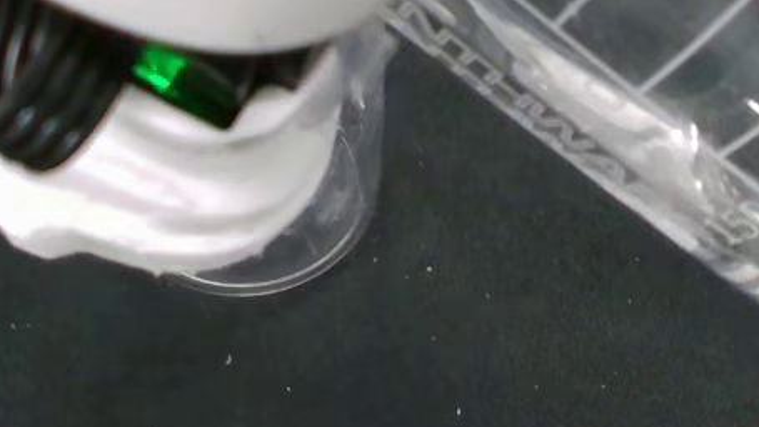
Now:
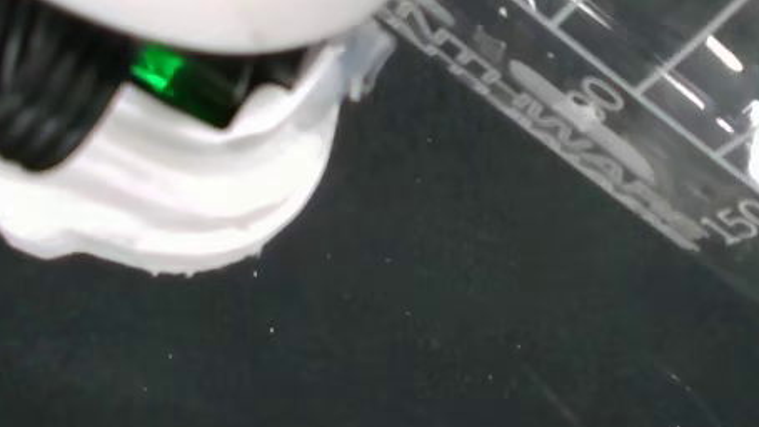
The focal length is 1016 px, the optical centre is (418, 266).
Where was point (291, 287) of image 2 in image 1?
[485, 405]
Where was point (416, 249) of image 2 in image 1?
[621, 354]
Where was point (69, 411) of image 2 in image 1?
out of view
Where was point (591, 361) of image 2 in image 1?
out of view
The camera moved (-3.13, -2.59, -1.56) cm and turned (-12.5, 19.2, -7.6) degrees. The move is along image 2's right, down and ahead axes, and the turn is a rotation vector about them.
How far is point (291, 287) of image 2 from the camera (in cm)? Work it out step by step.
In image 1: (485, 405)
Lens distortion: small
With the camera's turn undone = (485, 405) rotated by (12.5, -19.2, 7.6) degrees = (133, 166)
Disparity in x = 133 - 291 = -158 px
Pixels from centre = 133 - 418 = -285 px
Depth = (focal length * move right - pixels from centre * move ahead) / disparity = (1016 * (-3.13) - (-285) * (-1.56)) / (-158) = (-3180.08 - 444.6) / (-158) = -3624.68 / (-158) = 22.9 cm
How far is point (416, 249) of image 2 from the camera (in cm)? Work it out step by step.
In image 1: (621, 354)
Lens distortion: small
With the camera's turn undone = (621, 354) rotated by (12.5, -19.2, 7.6) degrees = (278, 133)
Disparity in x = 278 - 416 = -138 px
Pixels from centre = 278 - 418 = -140 px
Depth = (focal length * move right - pixels from centre * move ahead) / disparity = (1016 * (-3.13) - (-140) * (-1.56)) / (-138) = (-3180.08 - 218.4) / (-138) = -3398.48 / (-138) = 24.6 cm
